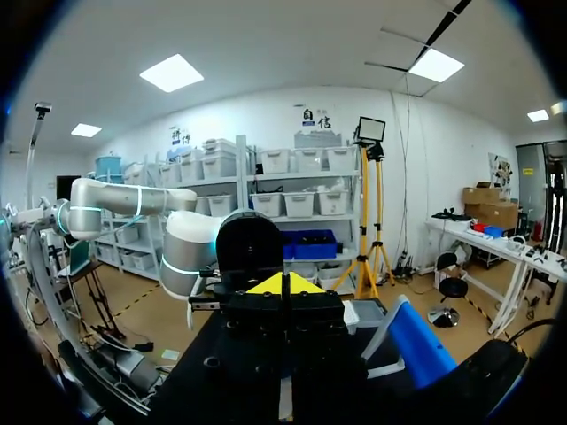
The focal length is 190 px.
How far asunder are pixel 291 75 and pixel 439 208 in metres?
2.816

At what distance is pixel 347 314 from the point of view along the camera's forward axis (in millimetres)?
513

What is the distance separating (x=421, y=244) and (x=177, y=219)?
2974mm

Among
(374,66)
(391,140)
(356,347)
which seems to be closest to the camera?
(356,347)

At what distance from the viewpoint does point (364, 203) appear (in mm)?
1603

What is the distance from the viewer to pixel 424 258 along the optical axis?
84.14 inches

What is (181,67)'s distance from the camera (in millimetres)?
1331

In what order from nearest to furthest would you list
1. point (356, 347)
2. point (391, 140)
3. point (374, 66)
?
point (356, 347) < point (374, 66) < point (391, 140)

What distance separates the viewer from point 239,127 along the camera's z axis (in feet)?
7.562

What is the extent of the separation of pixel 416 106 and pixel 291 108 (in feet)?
6.373

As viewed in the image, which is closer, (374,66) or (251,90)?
(374,66)

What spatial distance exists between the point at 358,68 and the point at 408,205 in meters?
1.910

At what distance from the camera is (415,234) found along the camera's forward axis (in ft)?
7.304

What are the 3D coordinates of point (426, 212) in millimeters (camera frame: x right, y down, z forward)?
(2032, 79, 2183)

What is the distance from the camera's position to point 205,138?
7.735ft

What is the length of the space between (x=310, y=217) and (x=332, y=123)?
51.37 inches

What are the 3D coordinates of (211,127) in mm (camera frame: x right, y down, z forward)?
(-1085, -1134, 2339)

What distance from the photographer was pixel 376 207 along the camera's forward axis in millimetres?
2188

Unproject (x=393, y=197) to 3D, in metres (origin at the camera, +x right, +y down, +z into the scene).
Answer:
(1.411, -0.116, 2.200)

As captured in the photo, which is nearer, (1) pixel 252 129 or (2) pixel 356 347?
(2) pixel 356 347

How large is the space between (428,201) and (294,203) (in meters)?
2.044

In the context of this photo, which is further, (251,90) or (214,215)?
(251,90)

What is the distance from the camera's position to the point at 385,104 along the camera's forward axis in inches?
82.26
